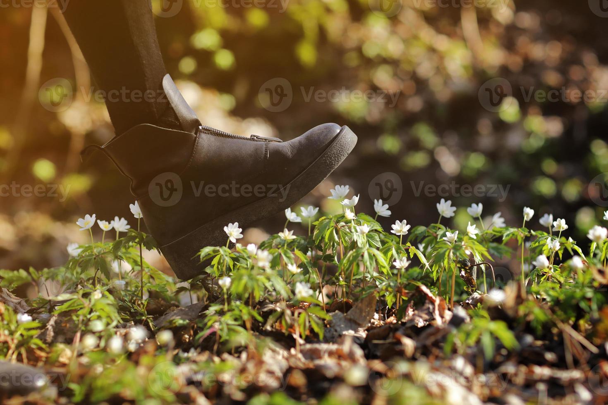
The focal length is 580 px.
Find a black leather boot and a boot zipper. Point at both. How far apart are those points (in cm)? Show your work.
Black leather boot: at (217, 177), depth ≈ 71.6 cm
Boot zipper: at (236, 136), depth ≈ 72.7 cm
Gap across the image ≈ 5.6 cm
Depth gap = 72.7 - 71.6 = 1.1 cm
Total distance = √(gap across the image² + depth gap²) = √(5.6² + 1.1²) = 5.7 cm
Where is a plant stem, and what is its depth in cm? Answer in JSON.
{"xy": [142, 267], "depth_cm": 65.8}
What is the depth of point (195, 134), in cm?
69.8
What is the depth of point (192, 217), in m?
0.709
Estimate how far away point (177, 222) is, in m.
0.704
